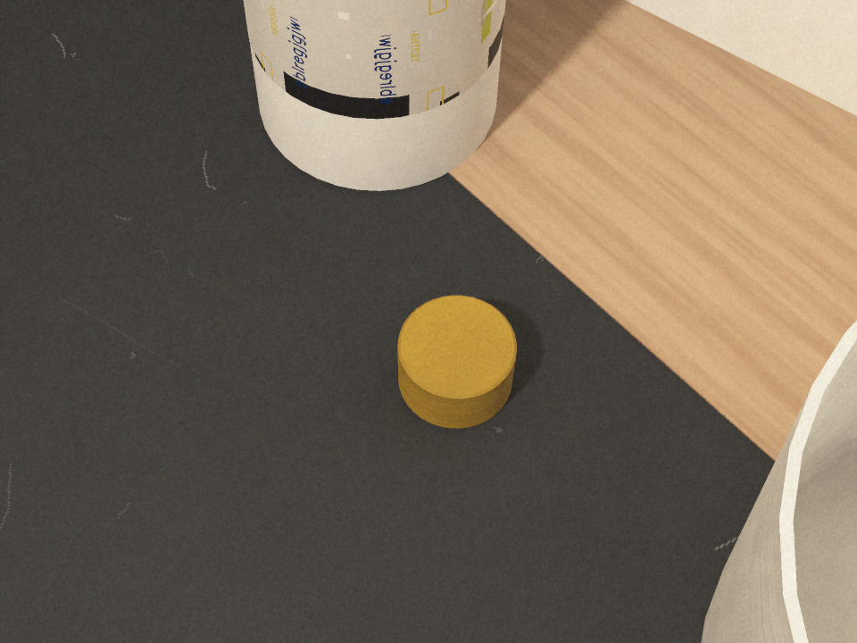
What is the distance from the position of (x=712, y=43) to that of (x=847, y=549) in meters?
0.206

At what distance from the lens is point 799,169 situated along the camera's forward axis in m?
0.488

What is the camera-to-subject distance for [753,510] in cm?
36.0

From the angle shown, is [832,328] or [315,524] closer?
[315,524]

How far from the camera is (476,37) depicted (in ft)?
1.426

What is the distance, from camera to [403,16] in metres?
0.407

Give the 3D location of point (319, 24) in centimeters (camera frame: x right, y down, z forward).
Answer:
(-3.3, -9.0, 41.2)

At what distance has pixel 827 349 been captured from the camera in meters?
0.450

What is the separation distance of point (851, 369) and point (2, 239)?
0.939ft

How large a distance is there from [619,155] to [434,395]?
0.129 meters

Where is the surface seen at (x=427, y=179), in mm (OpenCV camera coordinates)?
(0, -50, 481)

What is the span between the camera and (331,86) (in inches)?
17.13

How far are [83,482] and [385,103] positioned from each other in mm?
154

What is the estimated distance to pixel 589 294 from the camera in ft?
1.509

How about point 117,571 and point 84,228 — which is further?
point 84,228

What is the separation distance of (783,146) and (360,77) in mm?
164

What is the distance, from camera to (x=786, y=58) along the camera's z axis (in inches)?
19.71

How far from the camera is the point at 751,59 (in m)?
0.512

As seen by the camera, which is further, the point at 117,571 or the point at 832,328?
the point at 832,328

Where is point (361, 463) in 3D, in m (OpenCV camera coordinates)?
(-0.021, 0.045, 0.428)
